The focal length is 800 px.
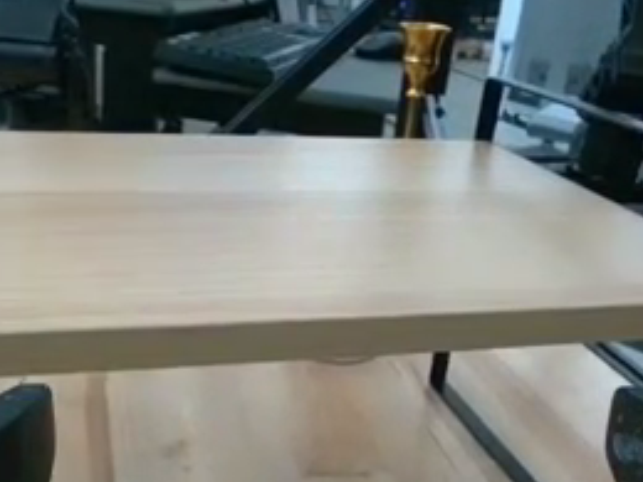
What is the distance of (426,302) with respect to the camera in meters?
0.23

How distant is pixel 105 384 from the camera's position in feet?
1.41

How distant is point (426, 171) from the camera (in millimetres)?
357

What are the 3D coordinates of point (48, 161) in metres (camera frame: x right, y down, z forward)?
(-0.109, -0.031, 0.312)

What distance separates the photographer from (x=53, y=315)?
19.1 centimetres

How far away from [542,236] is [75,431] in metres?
0.24

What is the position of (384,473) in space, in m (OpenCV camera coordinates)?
(0.030, 0.113, 0.387)

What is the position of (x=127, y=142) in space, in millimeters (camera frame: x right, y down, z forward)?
(-86, -43, 349)

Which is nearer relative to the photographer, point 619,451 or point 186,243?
point 619,451

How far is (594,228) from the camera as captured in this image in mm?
304

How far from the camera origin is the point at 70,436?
38.3 cm

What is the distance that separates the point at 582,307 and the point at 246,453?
8.14 inches

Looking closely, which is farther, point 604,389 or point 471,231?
point 604,389

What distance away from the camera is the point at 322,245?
0.26 meters

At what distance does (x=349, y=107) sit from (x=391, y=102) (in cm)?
5.2

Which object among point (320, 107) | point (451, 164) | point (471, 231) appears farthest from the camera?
point (320, 107)

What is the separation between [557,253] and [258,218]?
0.10 metres

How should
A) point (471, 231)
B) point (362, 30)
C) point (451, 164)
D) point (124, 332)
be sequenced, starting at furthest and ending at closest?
point (362, 30) > point (451, 164) > point (471, 231) > point (124, 332)

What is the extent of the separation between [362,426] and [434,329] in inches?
8.49

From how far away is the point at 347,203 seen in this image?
0.988ft

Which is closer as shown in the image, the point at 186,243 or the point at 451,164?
the point at 186,243

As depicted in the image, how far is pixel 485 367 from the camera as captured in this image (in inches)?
19.70

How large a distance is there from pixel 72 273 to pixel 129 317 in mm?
31
